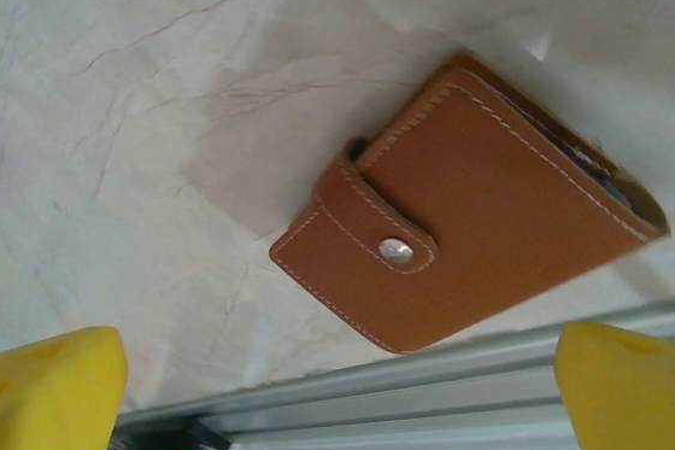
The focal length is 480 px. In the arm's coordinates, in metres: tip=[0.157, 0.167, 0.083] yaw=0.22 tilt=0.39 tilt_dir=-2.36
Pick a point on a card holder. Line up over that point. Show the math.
Card holder: pixel (476, 204)
Where the gripper would land: (400, 181)
Gap right in the picture ≈ 0.021 m
Gap up in the picture ≈ -0.003 m
Picture right, in the arm's axes = (cos(yaw), sin(yaw)) = (cos(0.22), sin(0.22)) = (0.976, 0.218)
Picture up, in the arm's axes = (-sin(yaw), cos(yaw)) = (-0.218, 0.976)
Move = gap right × picture right + gap up × picture up = 0.021 × (0.976, 0.218) + (-0.003) × (-0.218, 0.976) = (0.021, 0.002) m
New position = tip + move = (0.157, 0.167) + (0.021, 0.002) = (0.178, 0.169) m
Length of the move = √(0.021² + 0.002²) = 0.021 m
Lined up already (within 0.02 m)? 0.021 ≥ 0.02, so no
